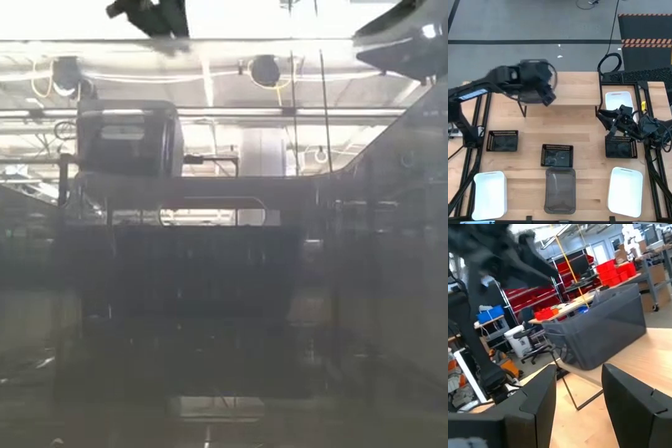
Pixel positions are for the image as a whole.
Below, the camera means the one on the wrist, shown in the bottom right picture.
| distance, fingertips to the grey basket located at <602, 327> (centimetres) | 27.3 |
